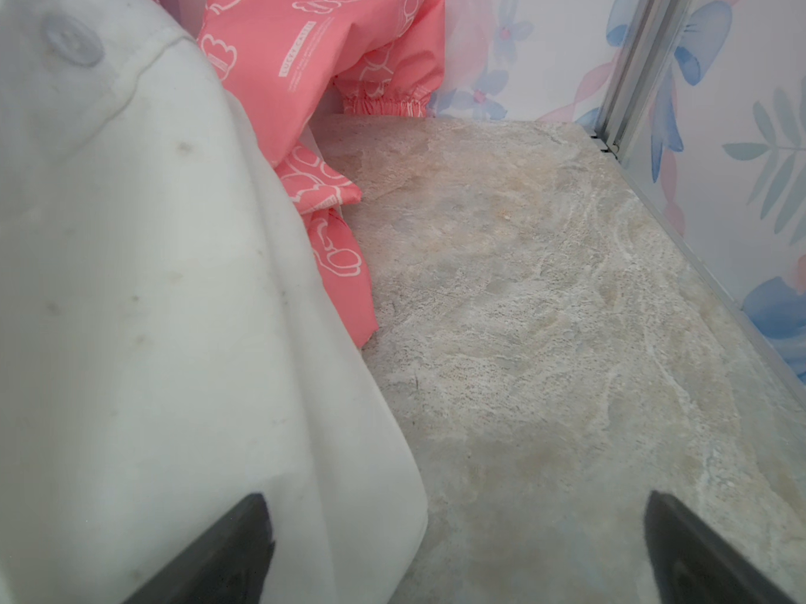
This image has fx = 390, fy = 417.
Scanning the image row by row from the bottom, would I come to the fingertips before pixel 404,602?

No.

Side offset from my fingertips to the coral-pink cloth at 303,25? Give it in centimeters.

Just about 8.9 cm to the left.

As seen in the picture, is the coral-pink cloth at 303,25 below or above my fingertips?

The coral-pink cloth at 303,25 appears above the fingertips in the picture.

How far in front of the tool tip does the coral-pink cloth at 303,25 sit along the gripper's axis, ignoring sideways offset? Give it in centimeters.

Looks like 21.1 cm.

